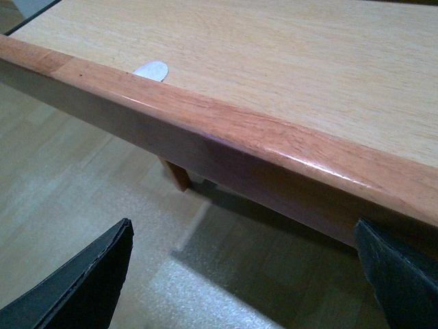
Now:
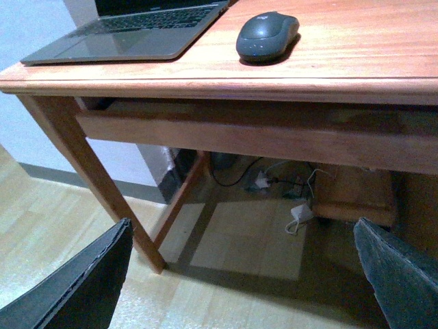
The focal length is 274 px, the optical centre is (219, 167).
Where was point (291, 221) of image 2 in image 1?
hidden
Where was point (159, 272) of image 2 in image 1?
[183, 190]
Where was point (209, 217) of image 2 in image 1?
hidden
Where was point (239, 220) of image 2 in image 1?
hidden
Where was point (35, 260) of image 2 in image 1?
[65, 156]
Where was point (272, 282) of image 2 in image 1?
[300, 223]
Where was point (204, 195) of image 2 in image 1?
hidden
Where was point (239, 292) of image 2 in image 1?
[263, 226]
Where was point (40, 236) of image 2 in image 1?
[72, 133]
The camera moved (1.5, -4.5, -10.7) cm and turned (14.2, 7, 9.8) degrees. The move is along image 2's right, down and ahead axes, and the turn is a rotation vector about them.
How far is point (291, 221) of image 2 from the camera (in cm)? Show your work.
Same point in image 1: hidden, so can't triangulate
Depth by eye ≈ 98.1 cm
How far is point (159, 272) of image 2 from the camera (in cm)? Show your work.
Same point in image 1: (183, 190)
Lens distortion: small
With the camera's turn undone = (183, 190) rotated by (-14.2, -7, -9.8) degrees = (156, 272)
Disparity in x = 156 - 159 = -3 px, too small to triangulate
Depth by eye ≈ 93.2 cm
